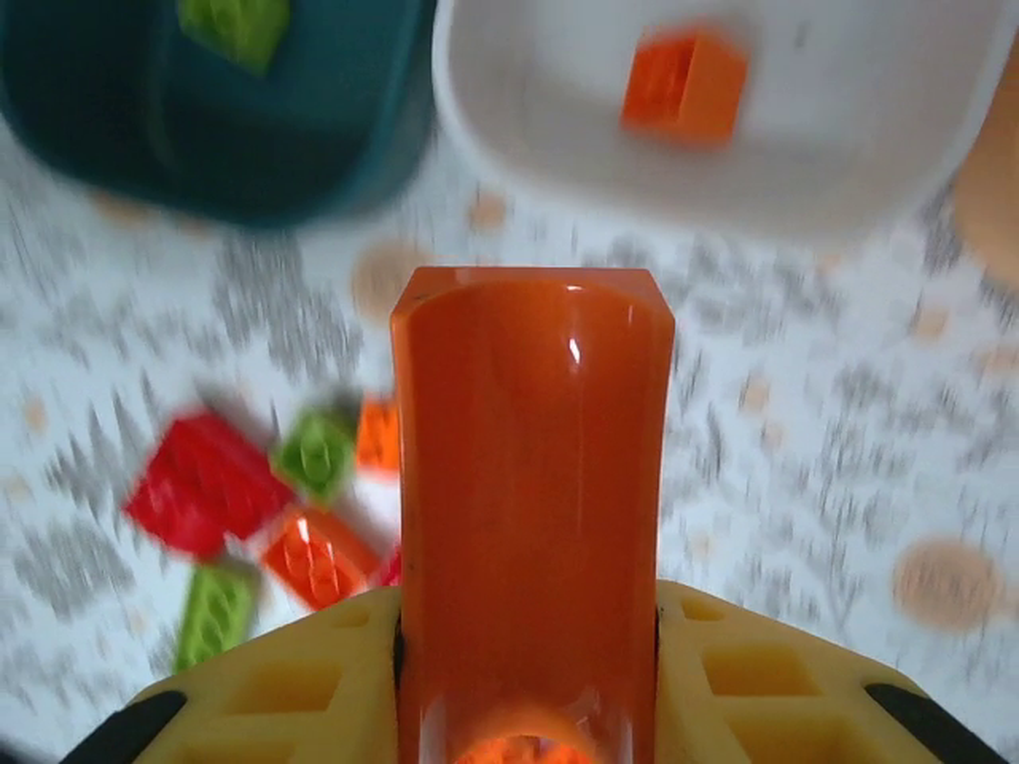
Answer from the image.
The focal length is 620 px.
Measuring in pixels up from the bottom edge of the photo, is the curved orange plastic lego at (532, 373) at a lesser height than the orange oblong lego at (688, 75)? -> Yes.
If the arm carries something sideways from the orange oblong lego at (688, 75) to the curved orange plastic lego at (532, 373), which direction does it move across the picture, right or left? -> Left.
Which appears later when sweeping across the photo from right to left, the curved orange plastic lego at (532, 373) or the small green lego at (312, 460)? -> The small green lego.
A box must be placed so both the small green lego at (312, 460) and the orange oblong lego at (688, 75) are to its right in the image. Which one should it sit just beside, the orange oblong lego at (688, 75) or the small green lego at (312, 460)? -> The small green lego.
